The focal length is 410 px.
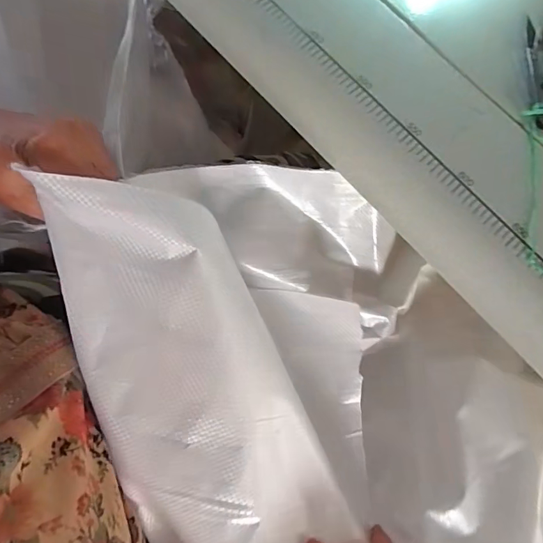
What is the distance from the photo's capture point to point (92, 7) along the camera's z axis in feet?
1.30

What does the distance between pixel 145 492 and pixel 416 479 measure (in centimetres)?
21.1

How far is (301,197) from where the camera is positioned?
0.33 meters

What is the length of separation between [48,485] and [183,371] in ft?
0.27

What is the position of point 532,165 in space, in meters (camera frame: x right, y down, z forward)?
(0.182, -0.074, 0.276)

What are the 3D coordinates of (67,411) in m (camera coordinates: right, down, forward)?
(-0.113, 0.078, 0.230)

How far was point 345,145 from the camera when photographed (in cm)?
30.1

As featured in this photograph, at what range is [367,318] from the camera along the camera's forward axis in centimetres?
35.2

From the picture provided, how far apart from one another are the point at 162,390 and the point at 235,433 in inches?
1.97

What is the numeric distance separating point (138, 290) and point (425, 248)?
0.20 meters

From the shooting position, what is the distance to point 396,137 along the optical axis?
0.928ft

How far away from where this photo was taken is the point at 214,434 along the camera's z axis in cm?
24.1

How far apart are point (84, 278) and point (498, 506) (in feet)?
1.09

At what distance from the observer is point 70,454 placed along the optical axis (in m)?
0.21

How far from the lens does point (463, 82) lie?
29.4 centimetres

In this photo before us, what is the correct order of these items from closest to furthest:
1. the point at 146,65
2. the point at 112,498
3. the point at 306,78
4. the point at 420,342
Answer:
the point at 112,498 → the point at 306,78 → the point at 420,342 → the point at 146,65

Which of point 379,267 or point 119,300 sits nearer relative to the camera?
point 119,300

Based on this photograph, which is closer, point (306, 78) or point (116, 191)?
point (116, 191)

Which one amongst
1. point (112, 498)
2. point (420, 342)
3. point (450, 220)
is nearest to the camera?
point (112, 498)

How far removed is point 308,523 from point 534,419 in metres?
0.19

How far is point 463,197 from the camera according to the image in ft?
0.88

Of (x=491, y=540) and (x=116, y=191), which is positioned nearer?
(x=116, y=191)

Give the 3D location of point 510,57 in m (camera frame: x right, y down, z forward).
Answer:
(0.176, -0.157, 0.296)
